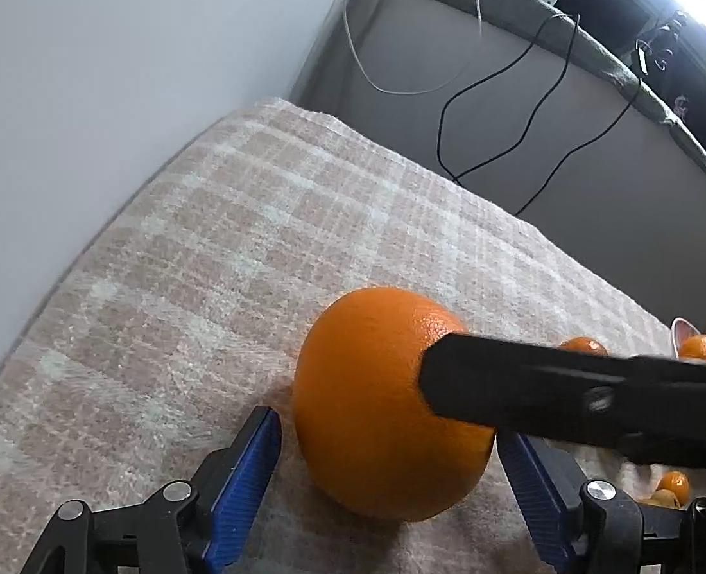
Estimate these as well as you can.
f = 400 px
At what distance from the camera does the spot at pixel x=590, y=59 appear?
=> It's about 40.6 cm away.
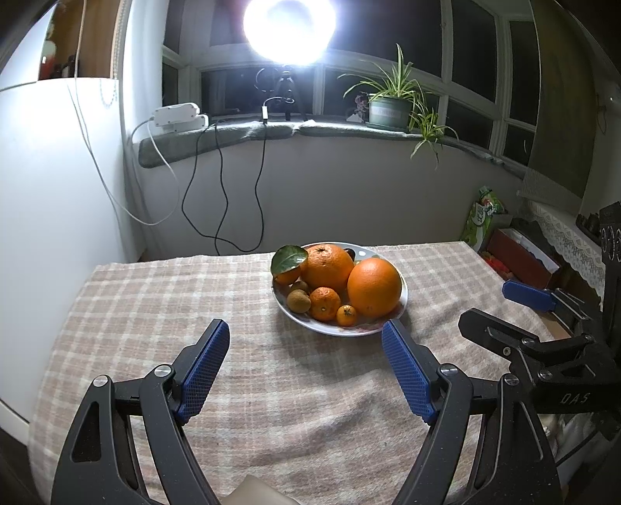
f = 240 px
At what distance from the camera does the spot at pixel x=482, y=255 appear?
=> It's about 76.5 cm away.
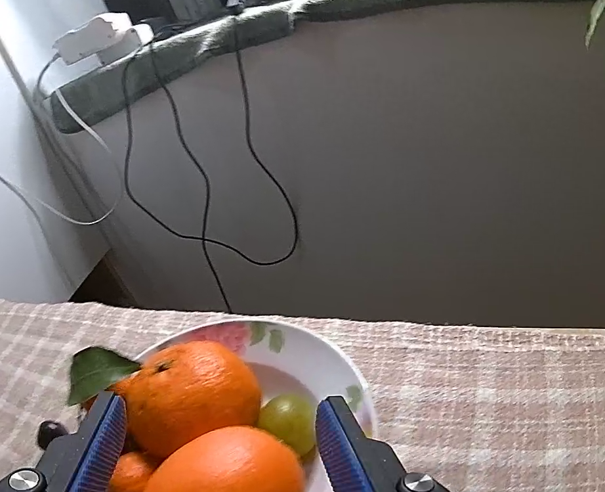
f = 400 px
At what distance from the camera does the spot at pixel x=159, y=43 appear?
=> It's about 47.2 cm away.
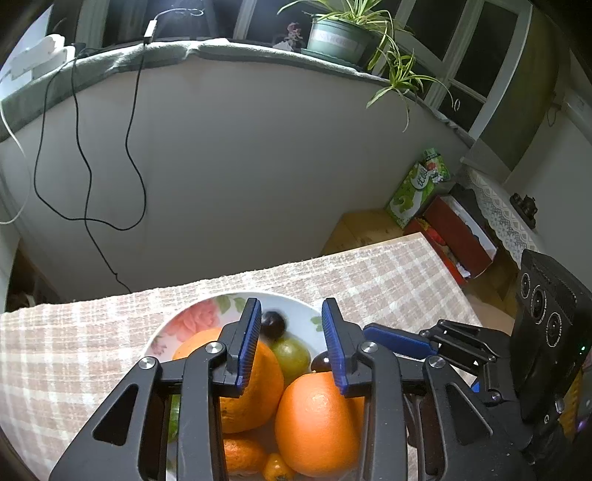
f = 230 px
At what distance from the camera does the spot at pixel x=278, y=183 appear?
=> It's about 53.8 cm away.
